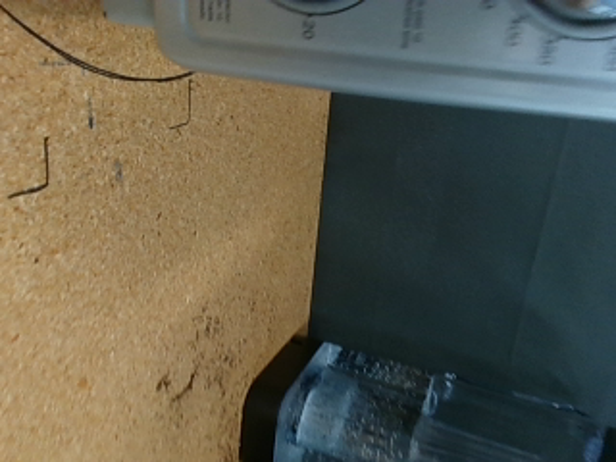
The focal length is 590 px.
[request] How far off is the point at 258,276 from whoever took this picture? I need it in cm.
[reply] Approximately 44.3cm.
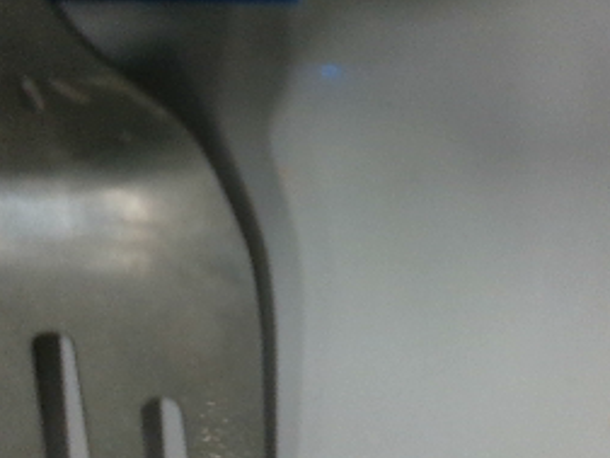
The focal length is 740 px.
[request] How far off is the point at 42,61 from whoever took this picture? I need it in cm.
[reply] Approximately 6.7cm.
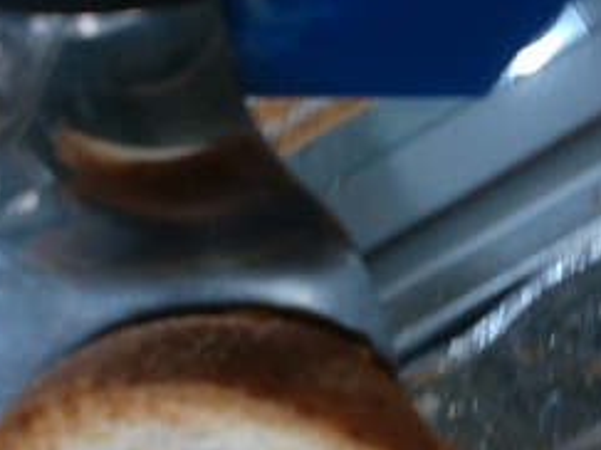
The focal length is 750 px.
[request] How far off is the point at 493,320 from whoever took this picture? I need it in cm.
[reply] Approximately 13.4cm.
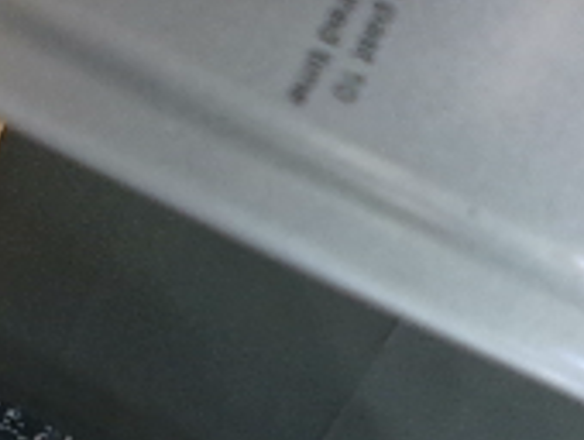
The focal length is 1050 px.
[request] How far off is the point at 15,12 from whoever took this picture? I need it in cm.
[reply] Approximately 6.8cm.
